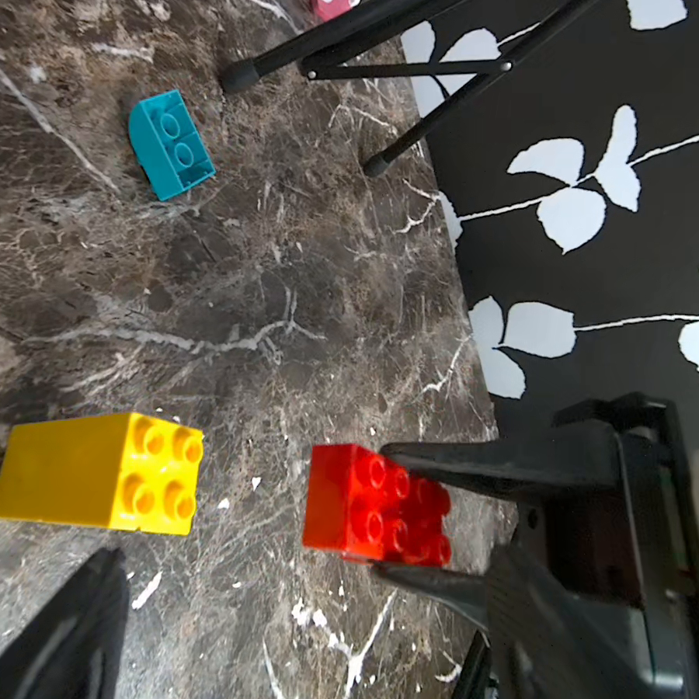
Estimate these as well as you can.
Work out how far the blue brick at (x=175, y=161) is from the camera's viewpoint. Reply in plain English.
Estimated at 28.3cm.
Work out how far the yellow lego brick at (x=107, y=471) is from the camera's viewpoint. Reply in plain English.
Estimated at 16.0cm.
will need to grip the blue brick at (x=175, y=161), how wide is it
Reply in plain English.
3.7cm or so.
